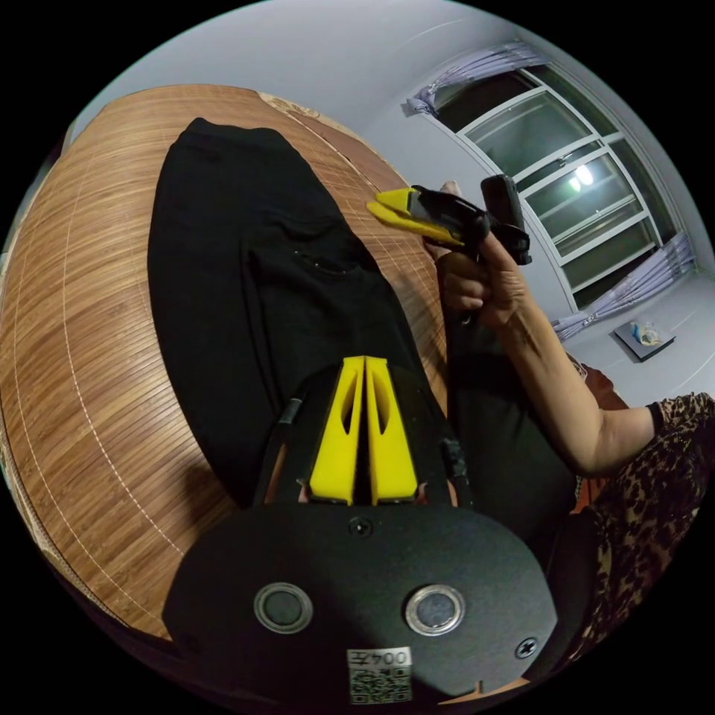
Nearer to camera: pixel (362, 232), or pixel (217, 226)?
pixel (217, 226)
Give me the range from the camera to pixel (238, 307).
around 16.0 centimetres
i need the depth for pixel (179, 301)
around 12.7 centimetres
When you look at this picture and think about how far things are from the camera, which would you say is nearer, pixel (387, 510) or pixel (291, 180)?
pixel (387, 510)
What depth would a depth sensor at the camera report for pixel (225, 234)?
around 16.1 centimetres
